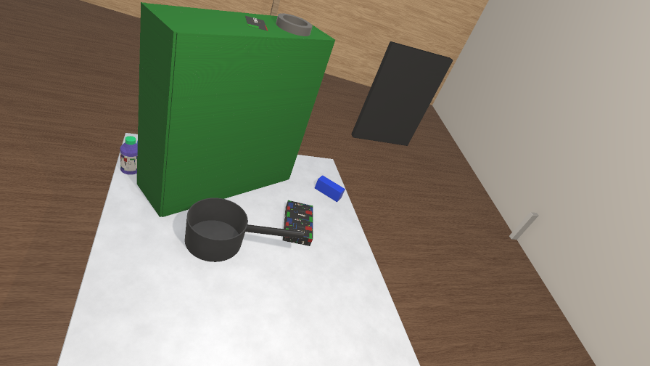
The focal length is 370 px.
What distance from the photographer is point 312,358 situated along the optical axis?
0.921 metres

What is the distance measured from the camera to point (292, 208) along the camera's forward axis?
1.283 meters

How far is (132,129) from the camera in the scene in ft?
8.575

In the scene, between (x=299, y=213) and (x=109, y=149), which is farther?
(x=109, y=149)

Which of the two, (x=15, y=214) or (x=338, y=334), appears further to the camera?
(x=15, y=214)

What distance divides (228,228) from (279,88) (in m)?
0.462

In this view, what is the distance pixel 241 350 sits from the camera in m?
0.881

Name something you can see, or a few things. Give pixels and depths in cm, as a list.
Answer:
- card (256, 23): 102.0 cm
- pot (221, 226): 115.6 cm
- block (329, 188): 143.4 cm
- bottle (129, 156): 116.8 cm

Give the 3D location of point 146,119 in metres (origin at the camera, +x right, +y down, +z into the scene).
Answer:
(-0.490, -0.174, 1.010)

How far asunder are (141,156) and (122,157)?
12.1 cm

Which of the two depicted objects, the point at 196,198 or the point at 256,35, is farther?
the point at 196,198

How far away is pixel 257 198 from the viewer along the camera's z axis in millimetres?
1316

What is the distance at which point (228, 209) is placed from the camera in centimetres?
114.2

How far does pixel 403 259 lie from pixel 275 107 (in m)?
1.649

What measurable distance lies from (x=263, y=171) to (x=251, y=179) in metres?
0.052

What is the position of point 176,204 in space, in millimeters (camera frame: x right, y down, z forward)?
(-452, 65, 1123)

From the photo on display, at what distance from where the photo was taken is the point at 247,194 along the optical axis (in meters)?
1.316

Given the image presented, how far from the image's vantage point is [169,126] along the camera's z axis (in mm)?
934
